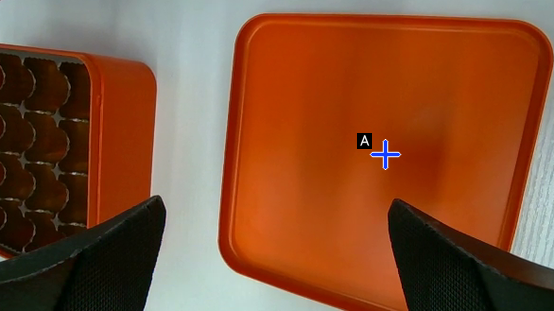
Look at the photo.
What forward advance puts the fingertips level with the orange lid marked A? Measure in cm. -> 7.0 cm.
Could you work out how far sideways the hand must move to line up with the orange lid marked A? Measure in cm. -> Right 6.6 cm.
